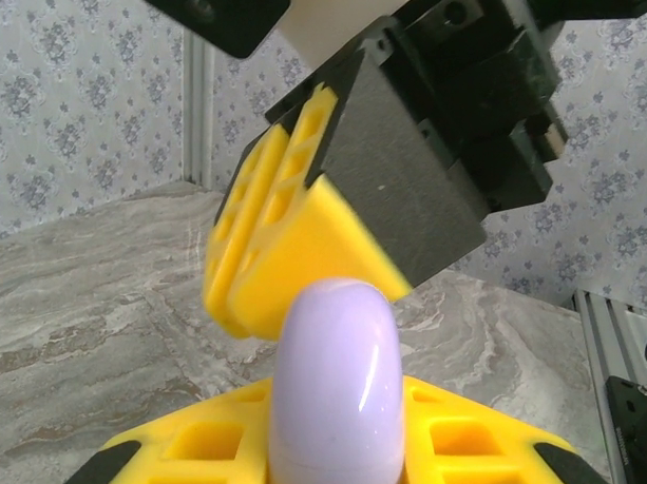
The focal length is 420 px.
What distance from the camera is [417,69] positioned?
0.329 ft

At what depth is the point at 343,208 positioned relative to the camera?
0.277 ft

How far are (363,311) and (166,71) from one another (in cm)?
78.3

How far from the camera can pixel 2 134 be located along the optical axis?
51.2 centimetres

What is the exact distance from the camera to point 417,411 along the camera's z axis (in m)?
0.067

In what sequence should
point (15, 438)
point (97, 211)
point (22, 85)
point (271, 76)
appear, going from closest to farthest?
point (15, 438), point (22, 85), point (97, 211), point (271, 76)

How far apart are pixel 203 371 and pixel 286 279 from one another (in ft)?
1.066

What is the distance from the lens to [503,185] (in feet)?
0.370

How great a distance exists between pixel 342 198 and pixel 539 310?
1.893ft

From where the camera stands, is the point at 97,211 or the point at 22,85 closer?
the point at 22,85

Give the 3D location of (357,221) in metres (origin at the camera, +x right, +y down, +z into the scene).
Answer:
(0.007, -0.004, 0.086)

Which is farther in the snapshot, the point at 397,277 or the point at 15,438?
the point at 15,438

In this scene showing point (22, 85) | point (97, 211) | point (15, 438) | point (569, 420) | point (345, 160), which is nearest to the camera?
point (345, 160)

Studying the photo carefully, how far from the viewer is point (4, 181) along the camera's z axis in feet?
1.737

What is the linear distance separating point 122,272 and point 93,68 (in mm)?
323

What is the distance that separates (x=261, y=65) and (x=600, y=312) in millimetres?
662

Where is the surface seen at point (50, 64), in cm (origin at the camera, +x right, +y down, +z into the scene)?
(-36.1, -23.4, 54.1)

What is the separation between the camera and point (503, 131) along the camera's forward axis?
0.345ft

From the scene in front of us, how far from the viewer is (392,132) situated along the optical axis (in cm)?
9.2

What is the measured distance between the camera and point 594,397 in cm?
42.9

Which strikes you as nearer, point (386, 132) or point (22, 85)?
point (386, 132)

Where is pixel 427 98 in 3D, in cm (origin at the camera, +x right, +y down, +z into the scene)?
(2.6, -3.6, 10.5)

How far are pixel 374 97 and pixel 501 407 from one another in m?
0.394
